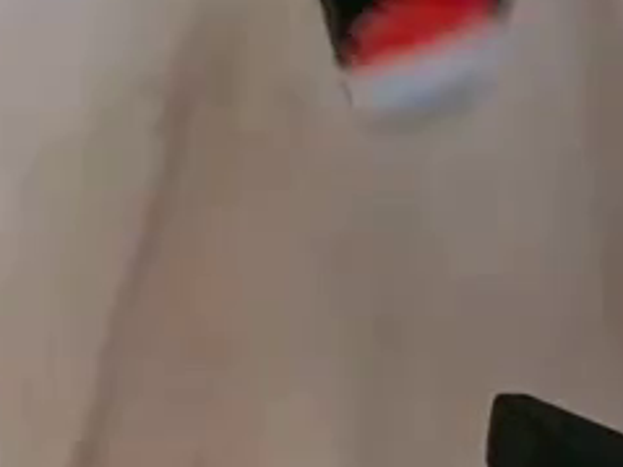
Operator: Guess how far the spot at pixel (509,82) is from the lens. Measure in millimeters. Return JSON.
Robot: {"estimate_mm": 270}
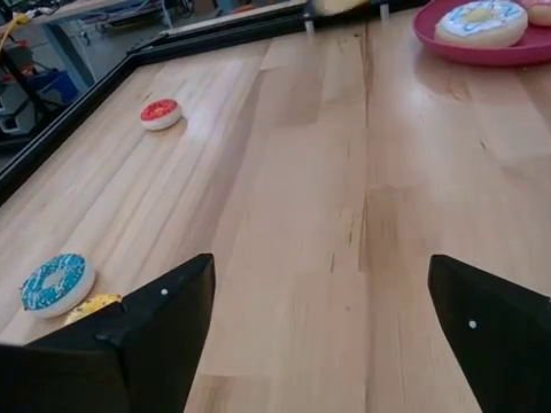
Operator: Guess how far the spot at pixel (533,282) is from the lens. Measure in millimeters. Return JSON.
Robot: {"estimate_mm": 182}
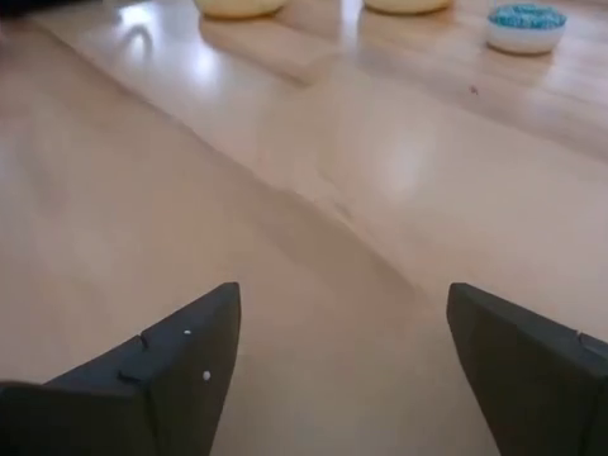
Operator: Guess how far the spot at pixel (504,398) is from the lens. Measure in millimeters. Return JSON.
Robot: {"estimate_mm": 82}
